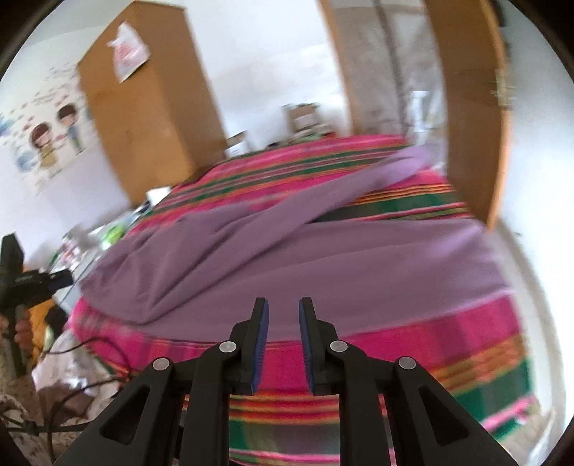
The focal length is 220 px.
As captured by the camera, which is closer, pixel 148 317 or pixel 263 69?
pixel 148 317

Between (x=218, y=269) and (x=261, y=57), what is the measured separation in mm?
1581

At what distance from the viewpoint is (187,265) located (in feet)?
0.89

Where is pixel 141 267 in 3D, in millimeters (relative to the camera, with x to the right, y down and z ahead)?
(-236, 35, 305)

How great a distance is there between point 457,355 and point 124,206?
2.08 metres

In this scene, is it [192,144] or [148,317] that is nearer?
[148,317]

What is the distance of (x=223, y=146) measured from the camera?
5.031ft

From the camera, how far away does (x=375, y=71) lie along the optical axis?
3.938ft

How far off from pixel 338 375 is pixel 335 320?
0.13 meters

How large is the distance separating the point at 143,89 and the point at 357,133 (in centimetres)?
144.8

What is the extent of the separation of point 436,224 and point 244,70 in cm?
163.6

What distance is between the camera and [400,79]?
1.18 m

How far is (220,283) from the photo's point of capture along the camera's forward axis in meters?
0.26

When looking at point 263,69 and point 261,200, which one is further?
point 263,69

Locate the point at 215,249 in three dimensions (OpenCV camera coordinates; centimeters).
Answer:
(-9.4, 0.4, 28.4)

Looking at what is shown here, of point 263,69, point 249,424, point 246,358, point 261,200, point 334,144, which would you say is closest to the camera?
point 246,358

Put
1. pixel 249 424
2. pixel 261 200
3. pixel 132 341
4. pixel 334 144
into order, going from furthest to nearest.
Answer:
pixel 334 144, pixel 261 200, pixel 132 341, pixel 249 424

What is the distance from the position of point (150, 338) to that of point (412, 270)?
0.32 m

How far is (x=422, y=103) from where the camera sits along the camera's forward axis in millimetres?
1258

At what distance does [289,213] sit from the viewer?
0.970 ft

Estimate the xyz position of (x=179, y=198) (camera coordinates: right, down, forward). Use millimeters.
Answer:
(-317, -141, 592)

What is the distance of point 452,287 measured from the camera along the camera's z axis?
17.3 cm

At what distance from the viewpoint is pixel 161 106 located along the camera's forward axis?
0.94 metres
